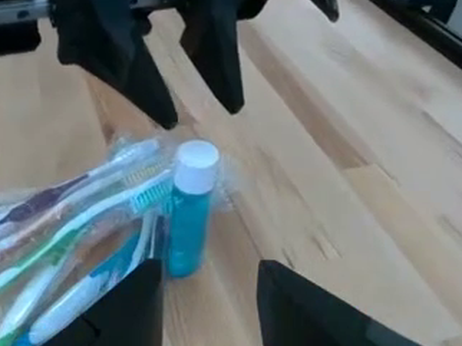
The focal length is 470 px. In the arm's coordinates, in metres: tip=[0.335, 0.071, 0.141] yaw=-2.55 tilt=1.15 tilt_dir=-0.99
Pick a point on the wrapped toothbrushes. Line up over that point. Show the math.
Wrapped toothbrushes: pixel (30, 269)
Where the gripper would land: below the picture
Gap right in the picture ≈ -0.085 m
Gap up in the picture ≈ 0.097 m
Picture right, in the arm's axes = (cos(yaw), sin(yaw)) = (cos(-2.55), sin(-2.55)) = (-0.830, -0.558)
Picture up, in the arm's axes = (-sin(yaw), cos(yaw)) = (0.558, -0.830)
Move = gap right × picture right + gap up × picture up = -0.085 × (-0.830, -0.558) + 0.097 × (0.558, -0.830) = (0.125, -0.033) m
New position = tip + move = (0.335, 0.071) + (0.125, -0.033) = (0.460, 0.038) m
Distance to move = √(0.125² + (-0.033)²) = 0.129 m
Lined up before moving (within 0.02 m)? 0.129 ≥ 0.02, so no
